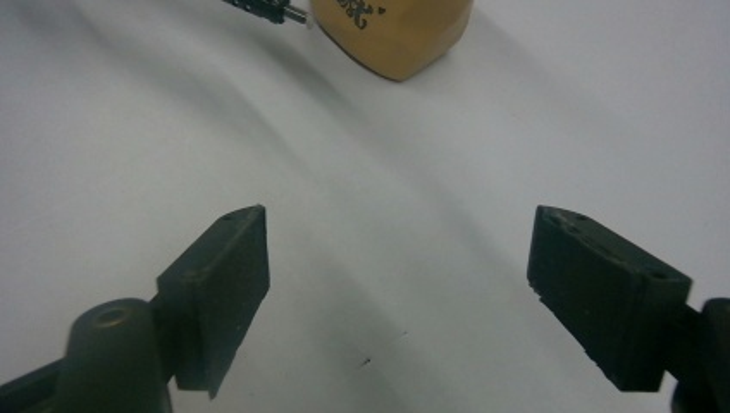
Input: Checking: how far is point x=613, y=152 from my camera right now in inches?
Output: 8
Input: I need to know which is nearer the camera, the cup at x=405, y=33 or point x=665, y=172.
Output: cup at x=405, y=33
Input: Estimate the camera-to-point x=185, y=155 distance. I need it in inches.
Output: 6
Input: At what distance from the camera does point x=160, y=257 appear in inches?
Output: 6
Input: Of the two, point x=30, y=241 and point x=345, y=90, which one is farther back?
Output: point x=345, y=90
